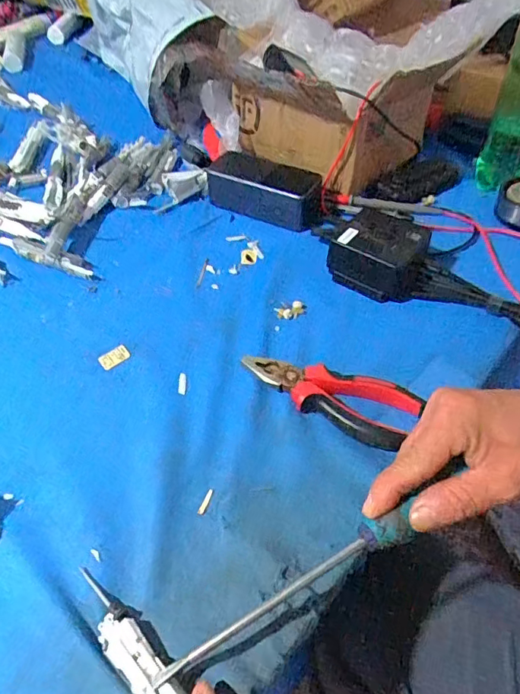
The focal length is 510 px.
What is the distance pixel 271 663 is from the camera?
296 mm

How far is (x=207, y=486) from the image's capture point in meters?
0.373

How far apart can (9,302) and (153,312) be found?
15.1cm

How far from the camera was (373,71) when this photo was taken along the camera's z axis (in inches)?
24.45

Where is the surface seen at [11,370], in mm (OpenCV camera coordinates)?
(-224, 22, 456)

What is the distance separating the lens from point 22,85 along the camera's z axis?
94.3 cm

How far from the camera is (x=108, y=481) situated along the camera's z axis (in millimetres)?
380

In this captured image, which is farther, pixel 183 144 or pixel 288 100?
pixel 183 144

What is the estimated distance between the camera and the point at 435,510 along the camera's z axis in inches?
11.47

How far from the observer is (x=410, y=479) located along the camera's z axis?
29.5cm

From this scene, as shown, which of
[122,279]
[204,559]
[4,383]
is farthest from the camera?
[122,279]

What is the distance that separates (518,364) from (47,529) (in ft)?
1.419

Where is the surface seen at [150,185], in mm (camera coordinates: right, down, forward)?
(-136, -200, 628)

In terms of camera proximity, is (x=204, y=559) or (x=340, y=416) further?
(x=340, y=416)

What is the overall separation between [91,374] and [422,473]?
29.4 cm

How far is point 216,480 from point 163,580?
0.076 m

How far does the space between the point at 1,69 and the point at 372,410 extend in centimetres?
95.6

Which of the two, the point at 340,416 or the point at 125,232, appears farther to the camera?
the point at 125,232

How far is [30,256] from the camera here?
0.548 m

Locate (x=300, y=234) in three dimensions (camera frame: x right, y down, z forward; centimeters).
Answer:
(4.5, -12.5, 56.5)

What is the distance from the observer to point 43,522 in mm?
357

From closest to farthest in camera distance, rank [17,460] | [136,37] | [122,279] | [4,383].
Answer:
[17,460], [4,383], [122,279], [136,37]

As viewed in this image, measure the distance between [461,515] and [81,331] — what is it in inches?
14.16
